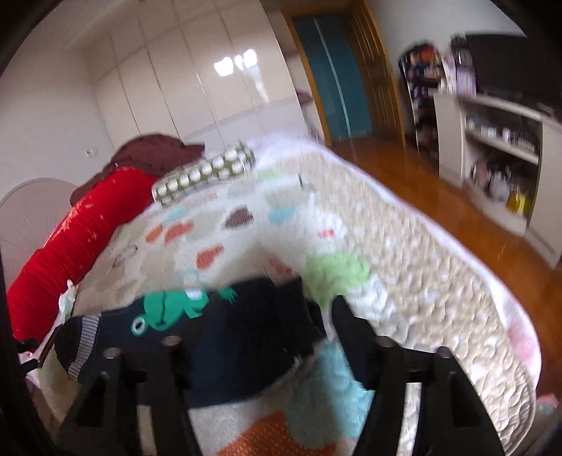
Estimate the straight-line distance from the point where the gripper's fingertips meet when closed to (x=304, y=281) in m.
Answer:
0.11

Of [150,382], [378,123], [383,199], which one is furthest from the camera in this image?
[378,123]

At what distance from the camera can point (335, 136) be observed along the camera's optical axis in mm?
2811

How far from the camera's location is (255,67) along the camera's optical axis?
158.2 cm

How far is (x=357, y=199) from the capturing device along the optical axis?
1.068 feet

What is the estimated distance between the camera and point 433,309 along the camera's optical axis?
149mm

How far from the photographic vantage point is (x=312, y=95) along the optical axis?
2.25 meters

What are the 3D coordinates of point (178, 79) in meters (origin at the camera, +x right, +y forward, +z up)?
(-0.995, 1.540, 1.626)

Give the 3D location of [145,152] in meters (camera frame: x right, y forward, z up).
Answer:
(-0.644, 0.846, 0.436)

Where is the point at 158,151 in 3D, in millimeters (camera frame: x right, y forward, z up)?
(-583, 876, 445)

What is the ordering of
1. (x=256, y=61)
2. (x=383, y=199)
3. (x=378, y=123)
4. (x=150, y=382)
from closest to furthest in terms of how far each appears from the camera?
(x=150, y=382)
(x=383, y=199)
(x=256, y=61)
(x=378, y=123)

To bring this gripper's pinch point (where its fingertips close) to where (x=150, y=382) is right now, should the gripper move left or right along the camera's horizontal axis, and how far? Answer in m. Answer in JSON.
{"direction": "left", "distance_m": 0.042}

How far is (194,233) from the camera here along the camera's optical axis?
0.43 meters

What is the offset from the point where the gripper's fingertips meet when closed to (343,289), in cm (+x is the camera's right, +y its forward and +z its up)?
(6.5, 7.6, -1.2)

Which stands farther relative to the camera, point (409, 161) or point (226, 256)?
point (409, 161)

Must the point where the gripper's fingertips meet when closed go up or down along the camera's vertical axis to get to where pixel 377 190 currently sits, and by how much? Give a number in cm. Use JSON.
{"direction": "up", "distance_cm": 12.3}

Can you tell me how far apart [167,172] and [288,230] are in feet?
2.84

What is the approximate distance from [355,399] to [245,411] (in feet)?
0.28

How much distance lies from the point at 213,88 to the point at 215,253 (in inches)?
81.67

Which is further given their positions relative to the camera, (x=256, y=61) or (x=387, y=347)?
(x=256, y=61)

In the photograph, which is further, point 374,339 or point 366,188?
point 366,188

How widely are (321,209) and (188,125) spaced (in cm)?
211.5

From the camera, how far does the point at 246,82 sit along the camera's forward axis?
5.453 feet

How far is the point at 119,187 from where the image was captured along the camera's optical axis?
70.4cm

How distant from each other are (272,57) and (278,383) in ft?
7.76

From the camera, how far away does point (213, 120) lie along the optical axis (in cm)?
183.6

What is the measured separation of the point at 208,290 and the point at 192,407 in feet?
0.51
